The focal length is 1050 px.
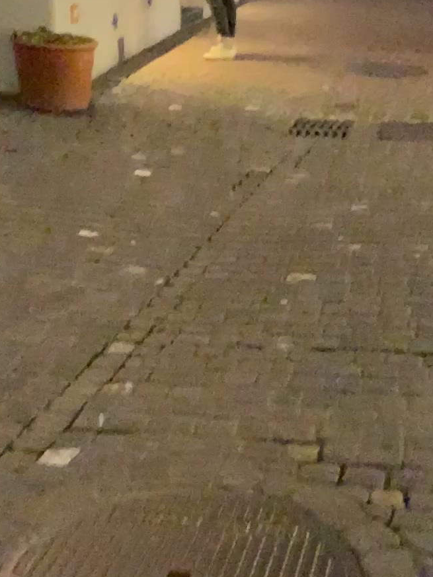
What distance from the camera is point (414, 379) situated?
9.69 ft

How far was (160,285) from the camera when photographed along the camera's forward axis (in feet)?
12.2

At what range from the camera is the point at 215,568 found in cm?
208

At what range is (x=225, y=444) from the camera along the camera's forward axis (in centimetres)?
261

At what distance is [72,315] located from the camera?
3.46 meters

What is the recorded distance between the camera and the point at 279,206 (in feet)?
15.5

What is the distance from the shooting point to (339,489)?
2384 mm

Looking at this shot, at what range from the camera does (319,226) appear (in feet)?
14.5

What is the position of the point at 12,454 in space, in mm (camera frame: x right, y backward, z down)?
(-506, -2580, 411)

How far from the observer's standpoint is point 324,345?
126 inches

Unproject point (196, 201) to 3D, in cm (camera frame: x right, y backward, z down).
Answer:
(-9, -479, -39)
